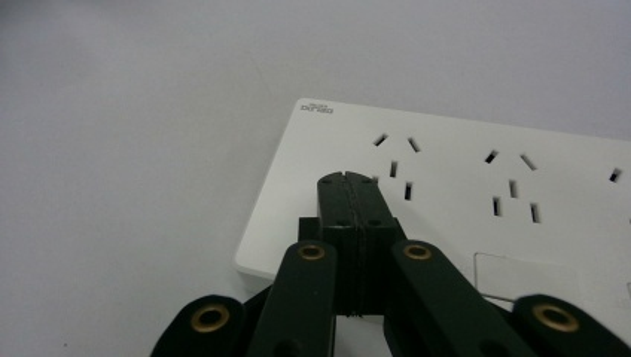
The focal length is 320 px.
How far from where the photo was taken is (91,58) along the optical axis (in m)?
0.219

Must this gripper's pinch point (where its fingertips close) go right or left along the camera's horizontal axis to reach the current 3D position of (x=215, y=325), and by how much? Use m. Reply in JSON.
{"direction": "left", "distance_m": 0.026}

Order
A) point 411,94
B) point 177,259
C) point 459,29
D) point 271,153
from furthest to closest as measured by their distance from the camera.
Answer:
point 459,29, point 411,94, point 271,153, point 177,259

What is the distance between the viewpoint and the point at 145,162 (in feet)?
0.539

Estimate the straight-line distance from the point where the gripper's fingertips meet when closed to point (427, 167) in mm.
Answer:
39

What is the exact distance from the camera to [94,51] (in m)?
0.225

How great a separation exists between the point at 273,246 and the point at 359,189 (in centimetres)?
3.8

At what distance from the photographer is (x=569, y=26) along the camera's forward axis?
8.64 inches

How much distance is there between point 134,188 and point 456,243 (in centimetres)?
14.3

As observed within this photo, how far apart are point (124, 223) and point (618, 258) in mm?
187

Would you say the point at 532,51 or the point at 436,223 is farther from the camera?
the point at 532,51

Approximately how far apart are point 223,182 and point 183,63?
4.16 inches

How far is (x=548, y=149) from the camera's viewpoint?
0.129 meters

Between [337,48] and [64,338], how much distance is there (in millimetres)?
204

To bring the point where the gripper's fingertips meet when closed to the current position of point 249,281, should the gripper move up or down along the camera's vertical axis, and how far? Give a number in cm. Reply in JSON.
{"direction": "down", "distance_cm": 3.0}

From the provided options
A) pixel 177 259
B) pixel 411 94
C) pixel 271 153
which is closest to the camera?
pixel 177 259

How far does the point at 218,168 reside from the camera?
16.0 cm

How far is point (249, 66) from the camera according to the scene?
20.8 cm

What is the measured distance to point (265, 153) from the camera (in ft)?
0.539

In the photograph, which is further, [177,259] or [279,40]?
[279,40]

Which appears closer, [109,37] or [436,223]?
[436,223]

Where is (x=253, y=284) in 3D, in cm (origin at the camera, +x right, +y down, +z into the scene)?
(-2.1, 3.7, 11.1)

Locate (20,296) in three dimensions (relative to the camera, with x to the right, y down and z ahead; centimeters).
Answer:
(-11.6, 4.7, 12.7)

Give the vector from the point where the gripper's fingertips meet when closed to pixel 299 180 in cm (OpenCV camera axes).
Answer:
(-1.5, -0.6, 1.3)

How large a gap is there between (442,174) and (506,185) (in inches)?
0.91

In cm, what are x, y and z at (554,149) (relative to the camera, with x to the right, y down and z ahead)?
(9.6, -1.2, 12.9)

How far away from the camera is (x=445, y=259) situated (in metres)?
0.068
